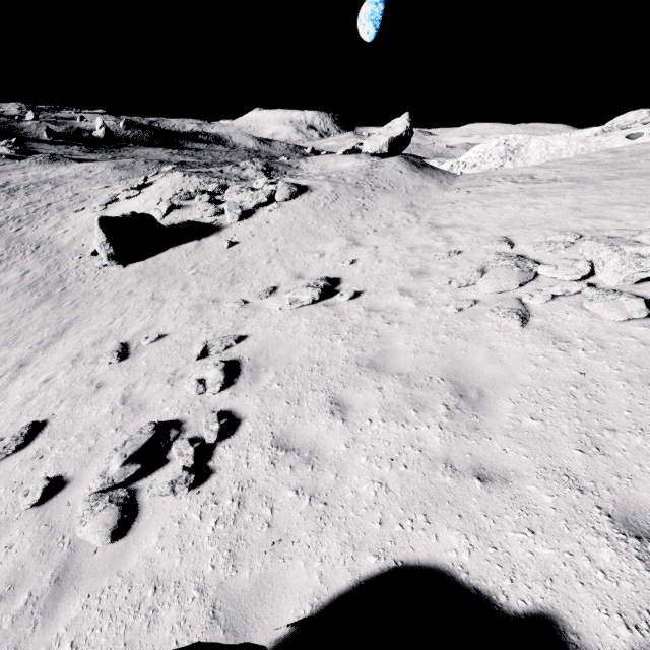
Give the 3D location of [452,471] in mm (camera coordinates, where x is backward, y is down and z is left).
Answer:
(-4117, 1859, -1615)

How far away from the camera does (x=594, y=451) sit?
3.86 m

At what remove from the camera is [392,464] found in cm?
442

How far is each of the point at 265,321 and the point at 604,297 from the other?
7373 mm

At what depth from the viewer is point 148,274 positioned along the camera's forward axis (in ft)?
47.6

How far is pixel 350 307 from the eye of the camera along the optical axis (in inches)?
336

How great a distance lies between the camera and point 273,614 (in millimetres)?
3352

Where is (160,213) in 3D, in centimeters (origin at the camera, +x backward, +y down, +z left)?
(-1891, -647, 954)

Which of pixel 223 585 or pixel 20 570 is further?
pixel 20 570

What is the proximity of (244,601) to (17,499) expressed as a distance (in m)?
4.84

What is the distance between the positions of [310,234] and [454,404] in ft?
37.7

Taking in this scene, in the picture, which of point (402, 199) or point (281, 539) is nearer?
point (281, 539)

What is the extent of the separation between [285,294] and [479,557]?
24.7ft

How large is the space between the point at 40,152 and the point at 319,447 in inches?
3160

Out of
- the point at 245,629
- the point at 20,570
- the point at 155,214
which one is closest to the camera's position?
the point at 245,629

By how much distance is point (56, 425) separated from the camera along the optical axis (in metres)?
7.08

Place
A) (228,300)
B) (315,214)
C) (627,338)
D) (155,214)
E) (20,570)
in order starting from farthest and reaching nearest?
(155,214)
(315,214)
(228,300)
(627,338)
(20,570)

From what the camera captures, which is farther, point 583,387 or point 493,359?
point 493,359

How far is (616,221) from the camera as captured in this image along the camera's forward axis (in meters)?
8.70

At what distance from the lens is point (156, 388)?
7316 millimetres

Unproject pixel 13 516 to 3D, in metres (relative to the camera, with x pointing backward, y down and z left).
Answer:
(-5.27, 3.10, 5.04)

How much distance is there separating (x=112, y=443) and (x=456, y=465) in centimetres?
606

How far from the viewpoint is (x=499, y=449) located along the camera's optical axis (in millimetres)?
4195
